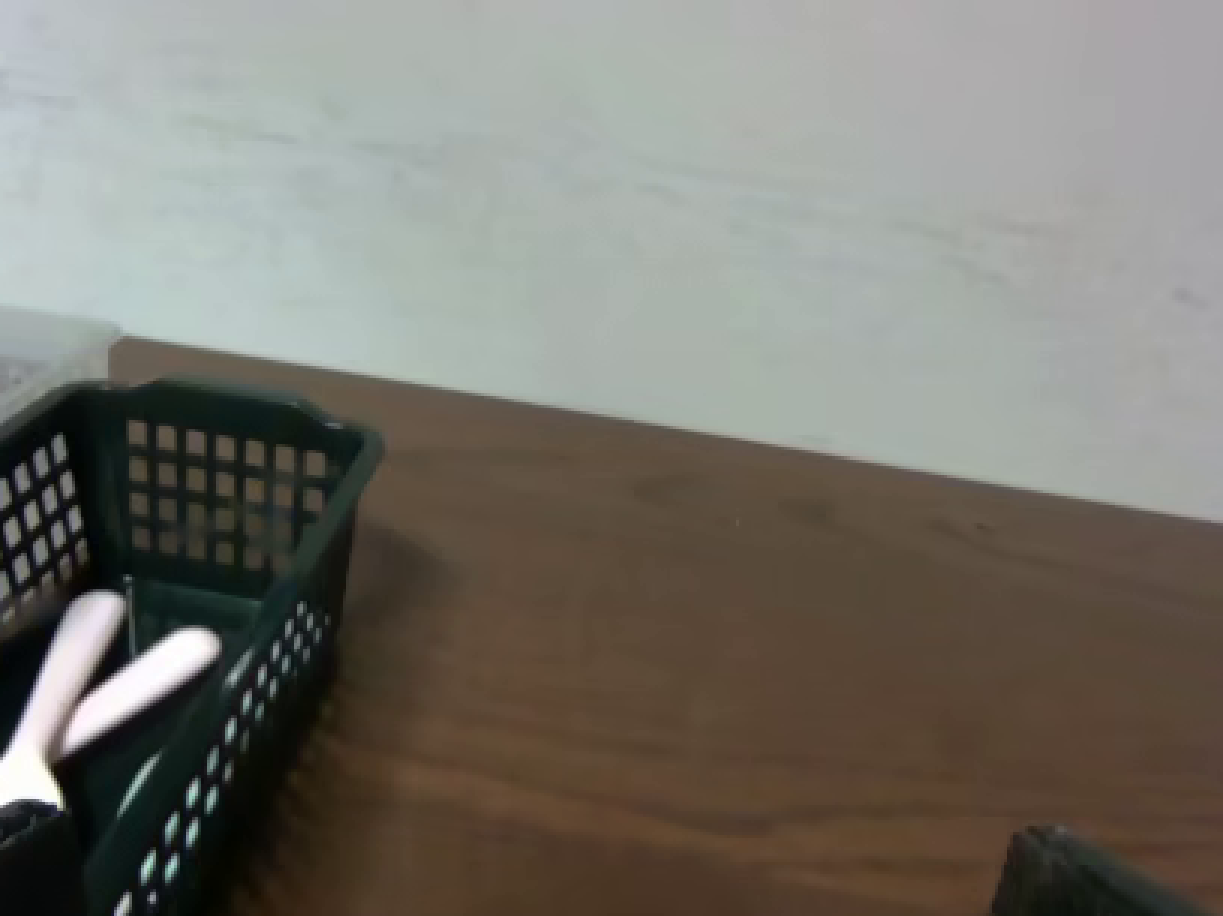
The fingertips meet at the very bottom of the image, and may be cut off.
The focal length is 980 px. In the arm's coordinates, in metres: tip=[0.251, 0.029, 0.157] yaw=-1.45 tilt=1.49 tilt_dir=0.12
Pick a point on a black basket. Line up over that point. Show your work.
Black basket: pixel (226, 572)
Where the gripper would land: below the picture
Offset right in the picture: about -0.117 m
Offset up in the picture: about 0.277 m
Picture right, in the arm's axes = (cos(yaw), sin(yaw)) = (cos(-1.45), sin(-1.45)) = (0.121, -0.993)
Picture up, in the arm's axes = (-sin(yaw), cos(yaw)) = (0.993, 0.121)
Move = offset right * picture right + offset up * picture up = -0.117 * (0.121, -0.993) + 0.277 * (0.993, 0.121) = (0.261, 0.150) m
Goal = tip + move = (0.251, 0.029) + (0.261, 0.150) = (0.512, 0.179) m
Distance to move = sqrt(0.261^2 + 0.150^2) = 0.301 m
Lined up before moving (within 0.02 m)? 0.301 >= 0.02, so no
